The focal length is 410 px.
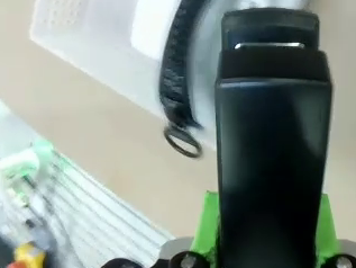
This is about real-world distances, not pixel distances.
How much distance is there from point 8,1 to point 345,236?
662 mm

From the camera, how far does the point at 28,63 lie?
67.7 cm

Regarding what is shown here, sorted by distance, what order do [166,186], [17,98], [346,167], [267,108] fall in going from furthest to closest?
[17,98] → [166,186] → [346,167] → [267,108]

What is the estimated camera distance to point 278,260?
0.372ft

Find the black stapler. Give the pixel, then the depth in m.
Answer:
[272,143], 0.098 m

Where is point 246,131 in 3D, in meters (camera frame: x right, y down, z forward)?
(0.016, -0.001, 0.098)

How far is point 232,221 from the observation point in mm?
110

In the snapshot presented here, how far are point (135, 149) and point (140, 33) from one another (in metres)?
0.156

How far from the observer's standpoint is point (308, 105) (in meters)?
0.092

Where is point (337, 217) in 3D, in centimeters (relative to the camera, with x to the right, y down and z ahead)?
(15.2, 8.4, 37.2)

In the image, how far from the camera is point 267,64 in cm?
9.6

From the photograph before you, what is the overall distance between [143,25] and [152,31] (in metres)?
0.017

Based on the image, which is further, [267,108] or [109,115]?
[109,115]

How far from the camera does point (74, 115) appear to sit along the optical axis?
61.8cm

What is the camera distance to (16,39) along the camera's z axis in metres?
0.689

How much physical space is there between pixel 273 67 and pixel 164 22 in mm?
367

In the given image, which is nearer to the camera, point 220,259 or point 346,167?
point 220,259

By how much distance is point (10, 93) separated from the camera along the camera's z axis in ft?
2.405
